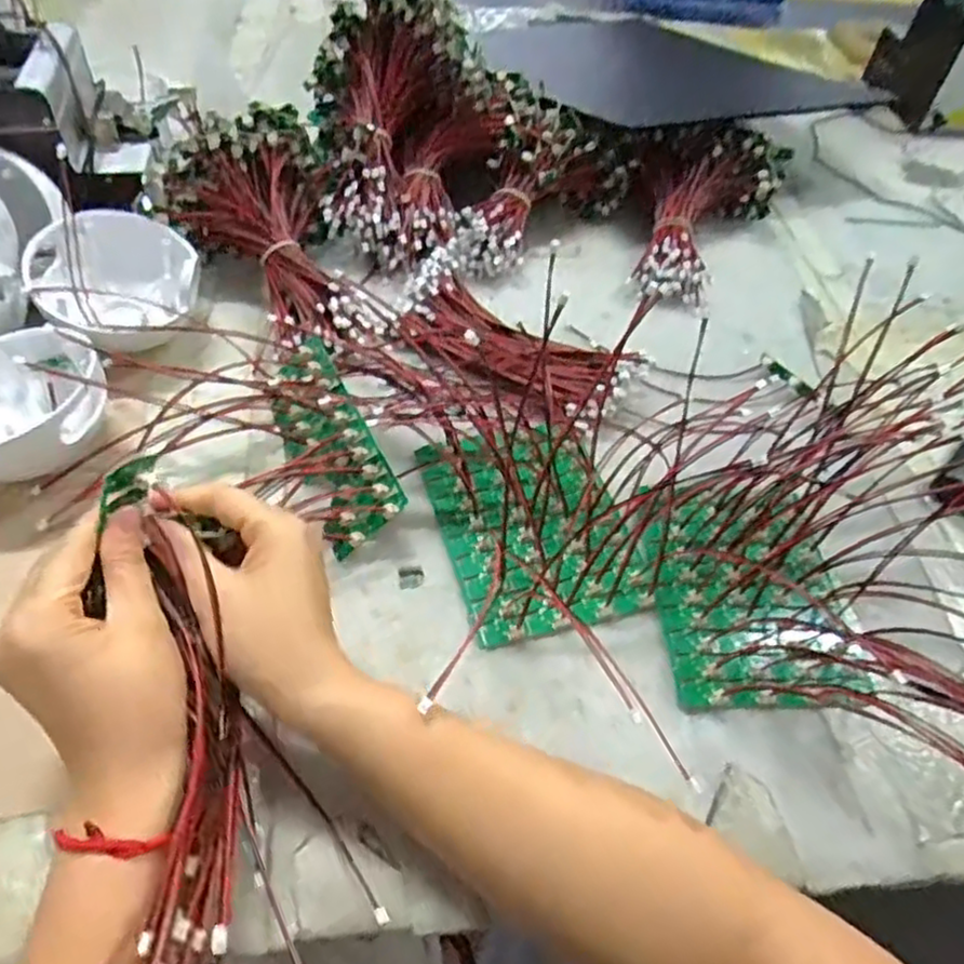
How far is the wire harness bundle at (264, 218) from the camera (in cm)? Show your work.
Edges: (207, 112), (308, 333)
True span: about 20.0 cm
Span in pixels = sqrt((308 - 207)^2 + (333 - 112)^2) = 243 px
Focal length: about 740 px
Distance from the camera = focal length * true span / span in pixels = 740 * 20.0 / 243 = 60.9 cm
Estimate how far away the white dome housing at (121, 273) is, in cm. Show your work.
Edges: (22, 279), (199, 279)
True span: about 13.3 cm
Span in pixels = 199 - 22 = 177 px
Distance from the camera = focal length * true span / span in pixels = 740 * 13.3 / 177 = 55.6 cm
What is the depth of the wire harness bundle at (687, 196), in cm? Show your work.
Edges: (698, 123), (696, 304)
True span: about 18.1 cm
Span in pixels = sqrt((698 - 696)^2 + (304 - 123)^2) = 181 px
Distance from the camera = focal length * true span / span in pixels = 740 * 18.1 / 181 = 74.0 cm
